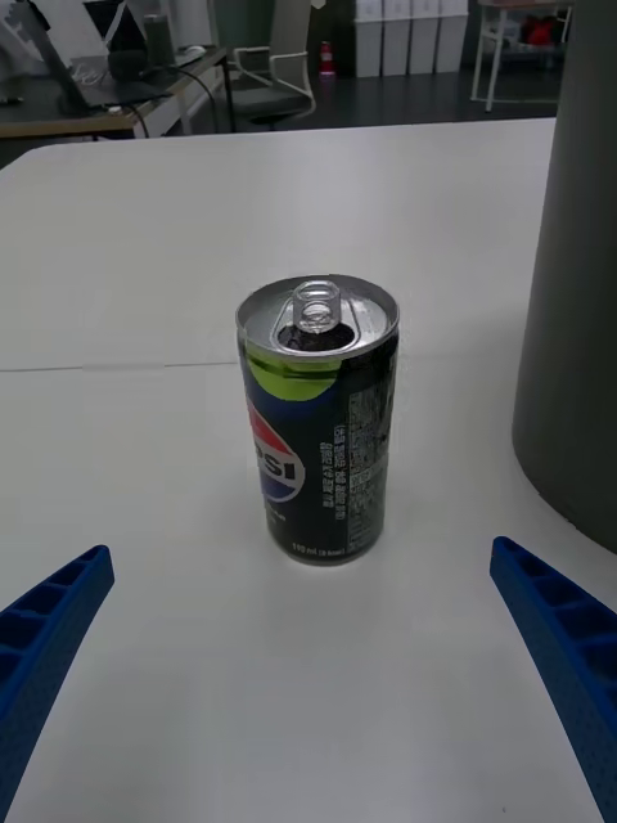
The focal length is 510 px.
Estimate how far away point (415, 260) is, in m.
0.40
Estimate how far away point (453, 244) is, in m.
0.42
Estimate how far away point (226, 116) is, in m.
3.03
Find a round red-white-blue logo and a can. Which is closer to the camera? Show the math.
Round red-white-blue logo: pixel (282, 472), depth ~ 17.9 cm
Can: pixel (320, 378), depth ~ 14.9 cm
Comparison: 14.9 < 17.9
Closer: can
